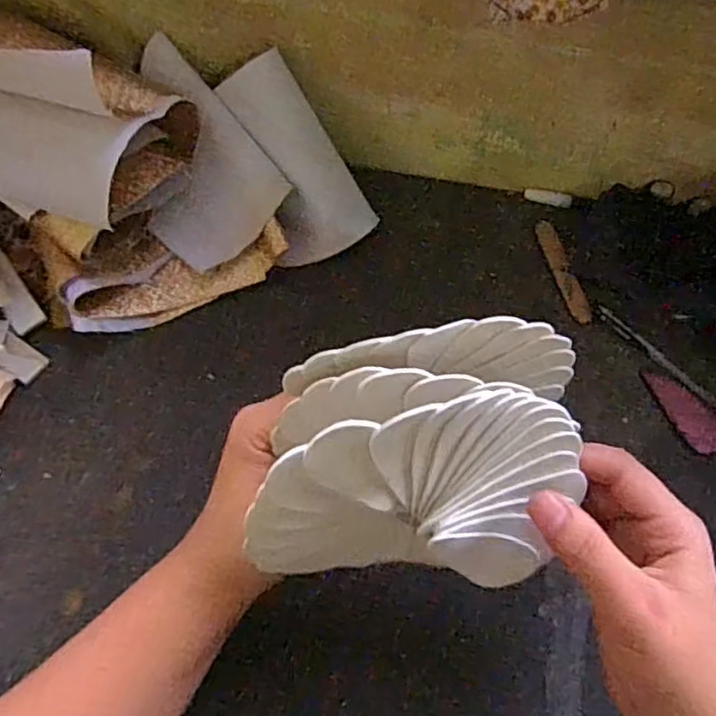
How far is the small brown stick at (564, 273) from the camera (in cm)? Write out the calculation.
Endpoints: (539, 221), (586, 325)
True size: about 8.4 cm
Size in pixels = sqrt((586 - 539)^2 + (325 - 221)^2) = 114 px
Focal length: about 650 px
Depth = focal length * true size / size in pixels = 650 * 8.4 / 114 = 47.9 cm
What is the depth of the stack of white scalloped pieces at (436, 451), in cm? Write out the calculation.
Endpoints: (258, 490), (585, 490)
True size: about 13.6 cm
Size in pixels = 585 - 258 = 327 px
Depth = focal length * true size / size in pixels = 650 * 13.6 / 327 = 27.0 cm
